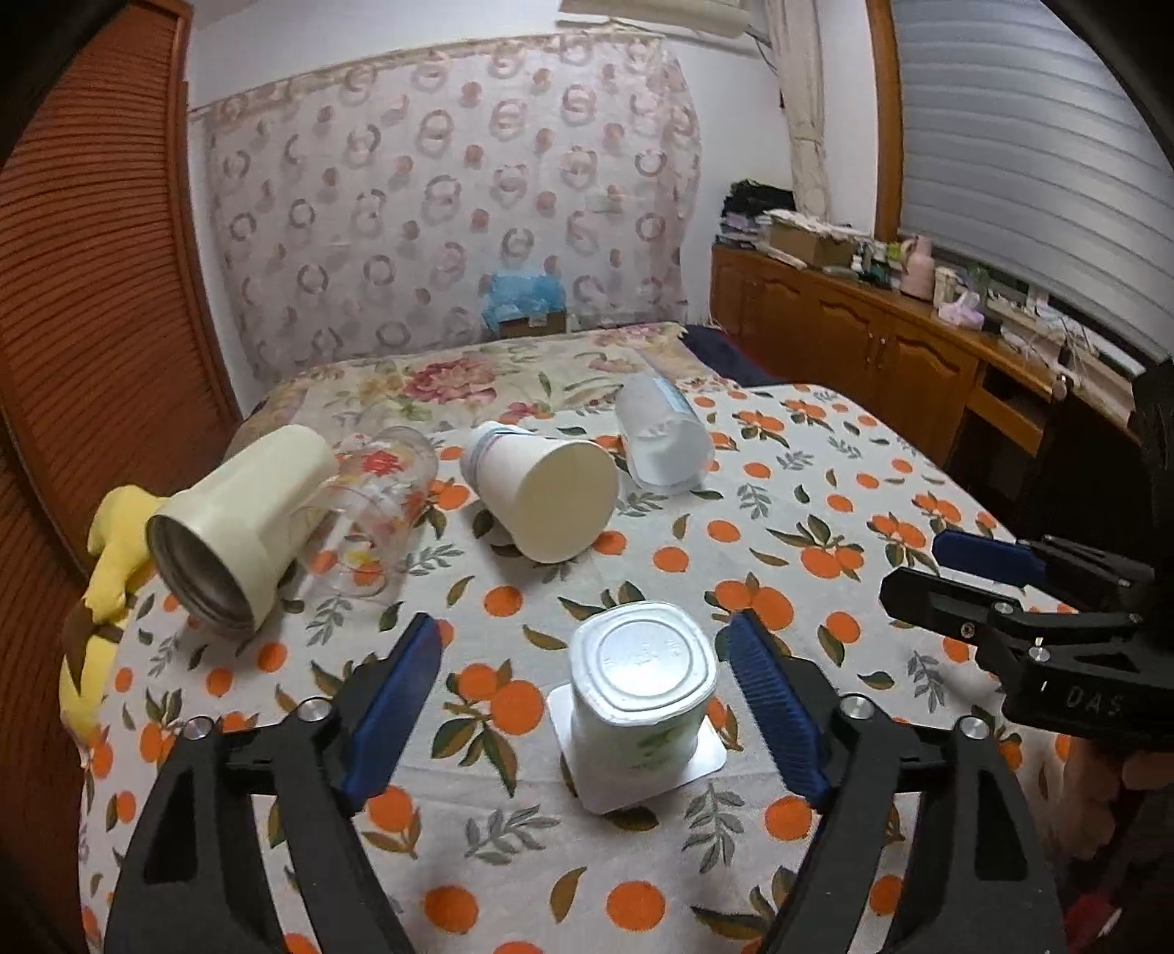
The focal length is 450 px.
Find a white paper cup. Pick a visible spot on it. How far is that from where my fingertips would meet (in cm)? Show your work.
Where the fingertips would meet: pixel (585, 617), depth ~ 13.1 cm
White paper cup: pixel (544, 492), depth ~ 22.9 cm
Forward = object depth - fingertip depth = 22.9 - 13.1 = 9.8 cm
Right of the fingertips ~ -2.1 cm
Down from the fingertips ~ -3.8 cm
Total distance = sqrt(forward**2 + right**2 + down**2) = sqrt(9.8**2 + (-2.1)**2 + (-3.8)**2) = 10.7 cm
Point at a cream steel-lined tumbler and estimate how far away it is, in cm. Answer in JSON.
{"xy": [235, 514], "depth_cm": 18.6}
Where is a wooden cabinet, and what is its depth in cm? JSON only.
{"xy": [881, 353], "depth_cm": 121.4}
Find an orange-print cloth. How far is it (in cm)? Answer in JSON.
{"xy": [808, 470], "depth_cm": 32.5}
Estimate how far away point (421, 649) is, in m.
0.098
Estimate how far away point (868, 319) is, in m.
1.231
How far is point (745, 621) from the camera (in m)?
0.105
